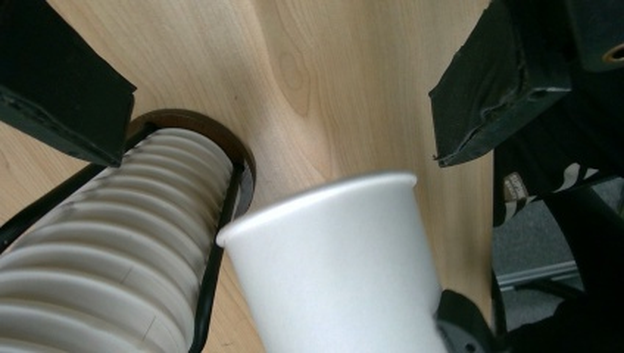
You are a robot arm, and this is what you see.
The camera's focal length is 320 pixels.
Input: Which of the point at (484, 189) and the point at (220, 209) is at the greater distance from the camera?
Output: the point at (484, 189)
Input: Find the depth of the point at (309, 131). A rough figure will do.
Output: 23 cm
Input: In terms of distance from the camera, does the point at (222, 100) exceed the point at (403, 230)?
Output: yes
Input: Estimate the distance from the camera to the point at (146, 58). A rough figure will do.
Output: 20 cm
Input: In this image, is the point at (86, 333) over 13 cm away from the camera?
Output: no
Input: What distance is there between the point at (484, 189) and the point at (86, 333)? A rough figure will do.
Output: 27 cm
